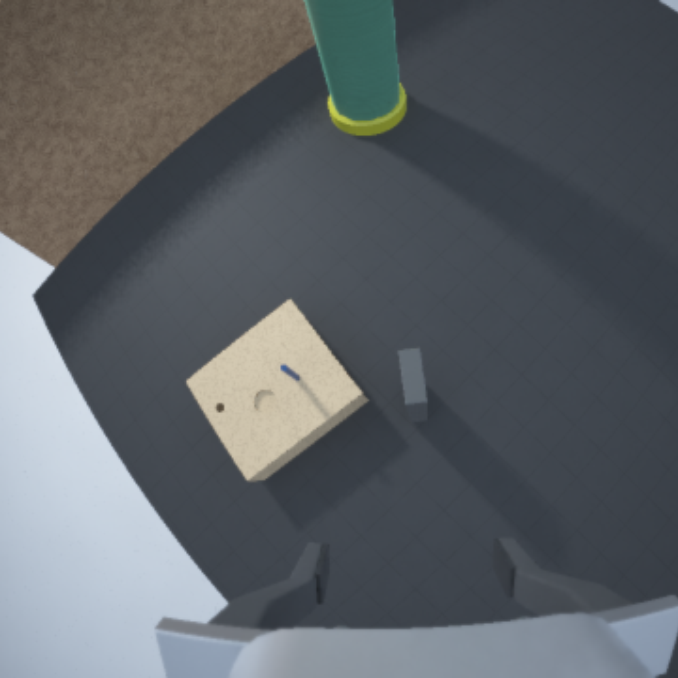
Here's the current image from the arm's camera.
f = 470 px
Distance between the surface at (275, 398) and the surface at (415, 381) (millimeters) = 142
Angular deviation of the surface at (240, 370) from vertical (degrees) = 90
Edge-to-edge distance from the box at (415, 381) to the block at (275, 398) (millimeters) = 35
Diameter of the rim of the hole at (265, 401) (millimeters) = 20
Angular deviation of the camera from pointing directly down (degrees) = 19
